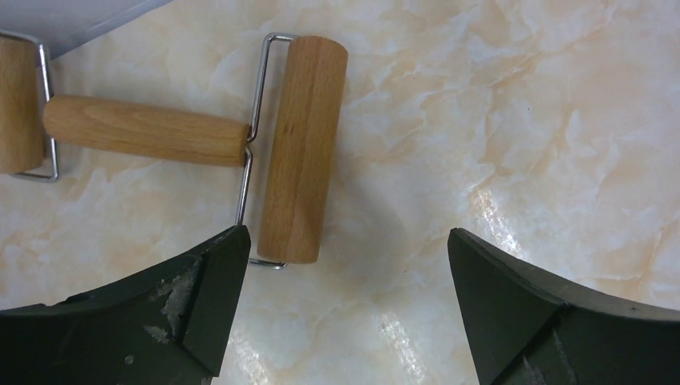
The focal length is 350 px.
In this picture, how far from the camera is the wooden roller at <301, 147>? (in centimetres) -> 16.1 centimetres
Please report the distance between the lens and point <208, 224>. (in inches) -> 7.2 inches
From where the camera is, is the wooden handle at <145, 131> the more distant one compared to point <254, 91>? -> no
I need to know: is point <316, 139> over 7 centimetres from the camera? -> yes
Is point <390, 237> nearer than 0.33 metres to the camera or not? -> yes
